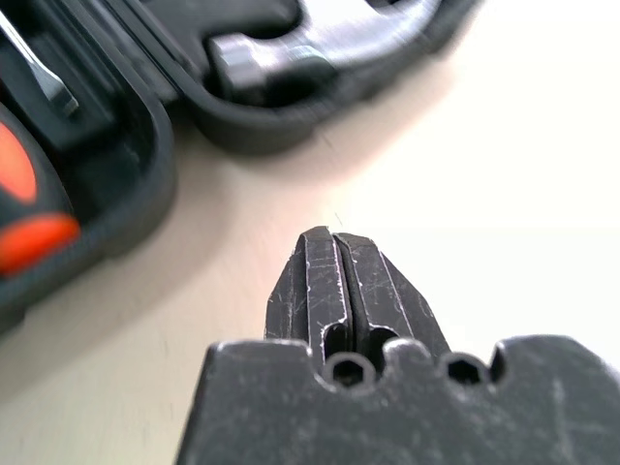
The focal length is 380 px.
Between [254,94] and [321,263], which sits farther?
[254,94]

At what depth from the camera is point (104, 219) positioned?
3.83 inches

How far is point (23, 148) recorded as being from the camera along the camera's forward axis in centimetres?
10.6

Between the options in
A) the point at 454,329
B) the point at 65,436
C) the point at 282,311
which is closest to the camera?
the point at 282,311

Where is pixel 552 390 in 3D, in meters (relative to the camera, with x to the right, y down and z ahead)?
(0.028, 0.019, 0.044)

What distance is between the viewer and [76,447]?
4.06 inches

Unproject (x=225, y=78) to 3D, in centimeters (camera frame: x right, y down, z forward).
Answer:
(-2.6, -4.9, 12.4)

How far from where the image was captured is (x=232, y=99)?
0.416ft

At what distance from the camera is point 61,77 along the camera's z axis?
0.12 metres

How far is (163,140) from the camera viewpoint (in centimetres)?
10.9

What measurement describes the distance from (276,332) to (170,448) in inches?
2.70

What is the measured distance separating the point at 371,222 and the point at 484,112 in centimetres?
7.6

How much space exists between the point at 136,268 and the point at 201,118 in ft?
0.17

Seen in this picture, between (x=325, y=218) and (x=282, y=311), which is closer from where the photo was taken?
(x=282, y=311)

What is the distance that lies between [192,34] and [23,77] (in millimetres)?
55

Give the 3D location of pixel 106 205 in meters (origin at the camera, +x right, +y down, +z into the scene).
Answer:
(-0.064, -0.007, 0.123)

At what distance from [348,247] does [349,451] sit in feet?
0.15

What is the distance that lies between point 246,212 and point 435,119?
8.9 centimetres

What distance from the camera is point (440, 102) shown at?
16.6 cm

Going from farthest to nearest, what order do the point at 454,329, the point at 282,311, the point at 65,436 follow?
the point at 454,329 → the point at 65,436 → the point at 282,311

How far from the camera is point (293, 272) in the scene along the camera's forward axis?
0.253 feet

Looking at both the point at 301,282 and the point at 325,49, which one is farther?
the point at 325,49

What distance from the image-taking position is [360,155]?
0.15 metres
